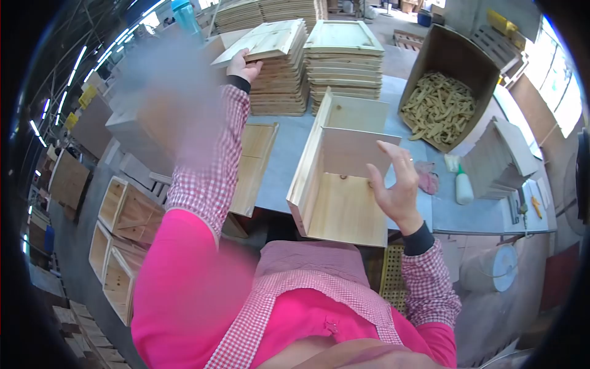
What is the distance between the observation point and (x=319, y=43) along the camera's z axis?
1.595 ft

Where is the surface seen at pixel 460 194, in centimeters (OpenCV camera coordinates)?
(52.1, 6.0, 45.7)

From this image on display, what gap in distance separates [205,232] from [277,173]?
429 millimetres

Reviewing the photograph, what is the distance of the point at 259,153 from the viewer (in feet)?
2.10

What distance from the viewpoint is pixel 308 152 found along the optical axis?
366 mm

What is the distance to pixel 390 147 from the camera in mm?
281

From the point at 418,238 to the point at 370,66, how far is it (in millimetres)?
485

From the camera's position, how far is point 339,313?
0.20 metres

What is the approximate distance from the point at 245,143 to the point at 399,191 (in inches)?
21.43

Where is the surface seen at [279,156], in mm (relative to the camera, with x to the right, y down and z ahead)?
(-80, -70, 654)

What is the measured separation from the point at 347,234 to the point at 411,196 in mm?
247

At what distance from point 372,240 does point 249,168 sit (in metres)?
0.44

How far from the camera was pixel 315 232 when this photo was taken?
482mm

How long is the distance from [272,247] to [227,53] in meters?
0.66

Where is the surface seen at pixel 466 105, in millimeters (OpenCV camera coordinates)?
(603, -261, 460)

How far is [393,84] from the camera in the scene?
2.583 feet

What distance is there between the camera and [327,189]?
0.54 metres

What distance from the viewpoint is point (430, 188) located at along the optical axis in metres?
0.50
